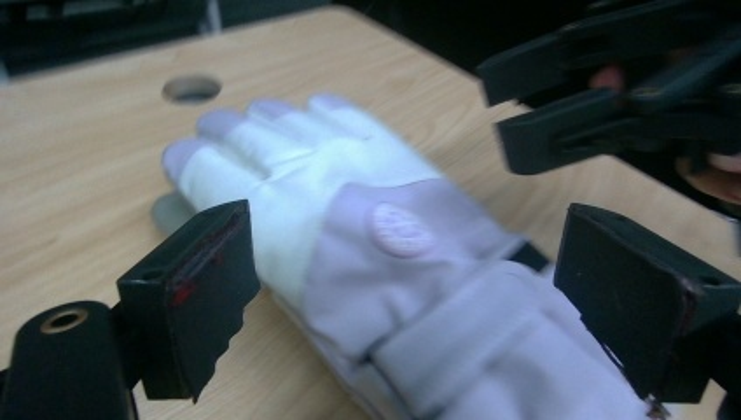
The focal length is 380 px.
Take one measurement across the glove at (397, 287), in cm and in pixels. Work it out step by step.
Actual size: about 10.0 cm
Opposite edges: (322, 353), (485, 213)
Size in pixels = sqrt((485 - 322)^2 + (353 - 213)^2) = 215 px
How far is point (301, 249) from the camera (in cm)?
15.8
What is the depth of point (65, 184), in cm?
25.0
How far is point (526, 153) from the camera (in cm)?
14.0
